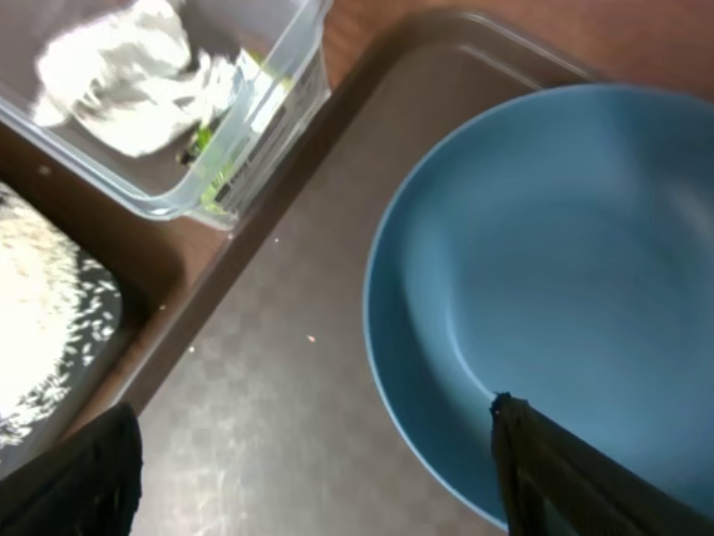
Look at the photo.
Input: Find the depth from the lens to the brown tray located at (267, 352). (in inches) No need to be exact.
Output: 11
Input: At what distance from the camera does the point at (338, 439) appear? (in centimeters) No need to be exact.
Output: 26
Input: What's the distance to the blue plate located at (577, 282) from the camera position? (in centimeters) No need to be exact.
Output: 26
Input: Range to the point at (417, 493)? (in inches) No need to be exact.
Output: 10
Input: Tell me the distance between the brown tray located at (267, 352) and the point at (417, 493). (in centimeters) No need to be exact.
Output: 11
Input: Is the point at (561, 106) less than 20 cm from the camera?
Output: no
